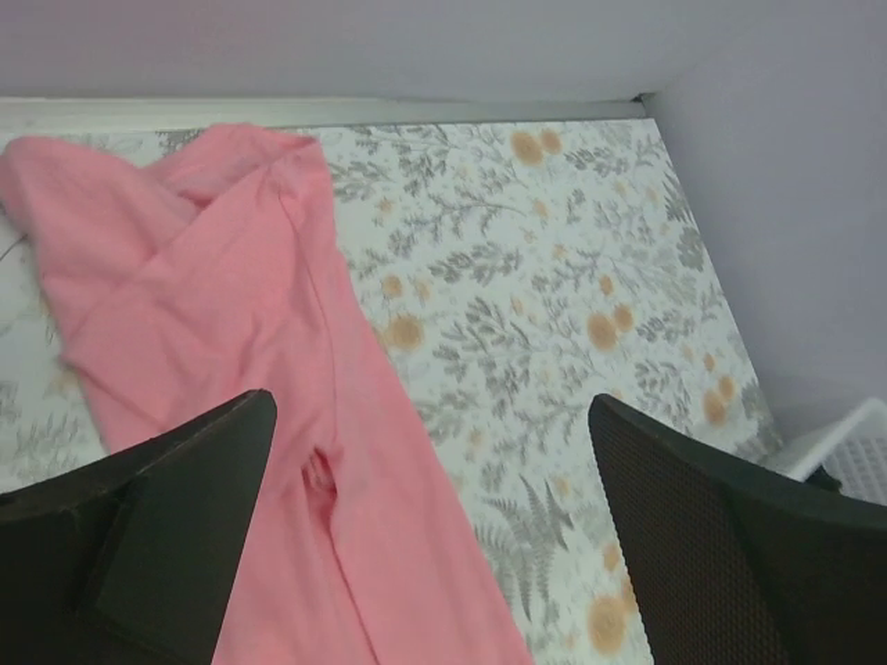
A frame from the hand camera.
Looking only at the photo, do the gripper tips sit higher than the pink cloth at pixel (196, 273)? no
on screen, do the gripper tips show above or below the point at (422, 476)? above
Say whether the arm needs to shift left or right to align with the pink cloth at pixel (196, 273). left
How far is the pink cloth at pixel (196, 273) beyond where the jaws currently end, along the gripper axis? 6.9 inches
